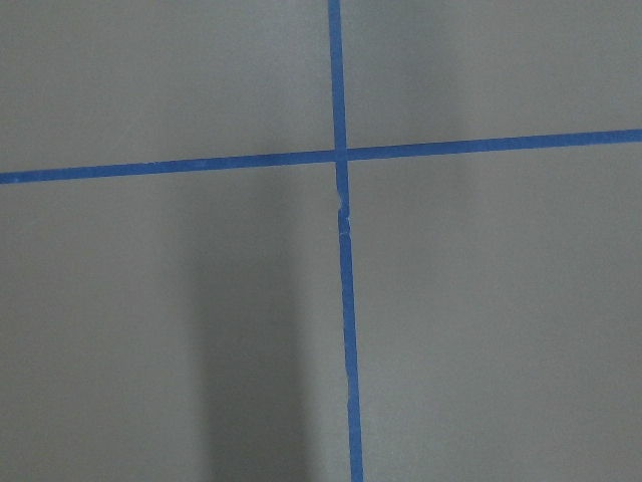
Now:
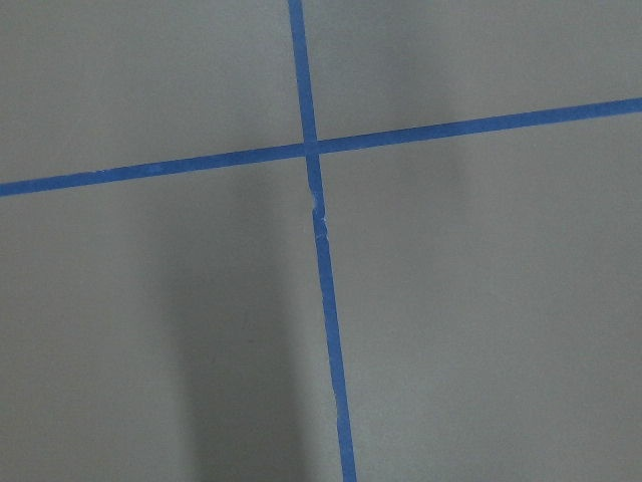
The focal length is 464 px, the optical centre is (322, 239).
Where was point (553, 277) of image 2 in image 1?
[551, 284]
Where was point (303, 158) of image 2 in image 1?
[333, 163]
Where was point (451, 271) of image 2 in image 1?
[459, 273]
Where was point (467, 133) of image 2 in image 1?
[481, 150]
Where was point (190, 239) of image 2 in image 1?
[226, 229]
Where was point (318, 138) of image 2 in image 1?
[347, 146]
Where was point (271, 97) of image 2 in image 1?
[308, 108]
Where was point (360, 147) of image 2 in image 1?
[384, 156]
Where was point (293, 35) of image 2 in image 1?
[331, 55]
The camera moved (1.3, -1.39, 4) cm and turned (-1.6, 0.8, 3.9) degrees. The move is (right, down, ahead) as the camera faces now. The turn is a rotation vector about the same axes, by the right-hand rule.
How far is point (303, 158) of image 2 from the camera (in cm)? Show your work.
Same point in image 1: (333, 163)
Lens distortion: small
With the camera's turn undone = (333, 163) rotated by (1.6, -0.8, -3.9) degrees = (321, 149)
Disparity in x = 321 - 303 = 18 px
Pixels from centre = 321 - 322 = -1 px
Depth = (focal length * move right - pixels from centre * move ahead) / disparity = (464 * 1.3 - (-1) * 4) / 18 = (603.2 - (-4)) / 18 = 607.2 / 18 = 33.7 cm
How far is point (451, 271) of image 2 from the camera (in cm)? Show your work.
Same point in image 1: (459, 273)
Lens distortion: small
With the camera's turn undone = (459, 273) rotated by (1.6, -0.8, -3.9) degrees = (453, 251)
Disparity in y = 251 - 271 = -20 px
Pixels from centre = 251 - 239 = 12 px
Depth = (focal length * move down - pixels from centre * move ahead) / disparity = (464 * (-1.39) - 12 * 4) / (-20) = (-644.96 - 48) / (-20) = -692.96 / (-20) = 34.6 cm
